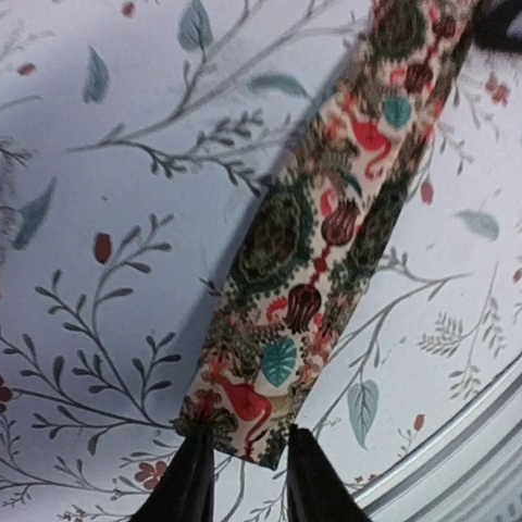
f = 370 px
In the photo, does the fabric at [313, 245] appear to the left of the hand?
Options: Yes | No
No
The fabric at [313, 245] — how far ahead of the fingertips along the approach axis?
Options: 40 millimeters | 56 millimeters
56 millimeters
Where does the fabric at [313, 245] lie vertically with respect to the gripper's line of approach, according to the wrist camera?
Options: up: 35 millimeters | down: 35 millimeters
up: 35 millimeters
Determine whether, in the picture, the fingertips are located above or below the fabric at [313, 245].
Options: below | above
below
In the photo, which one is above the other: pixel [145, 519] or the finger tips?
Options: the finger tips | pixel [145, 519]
the finger tips
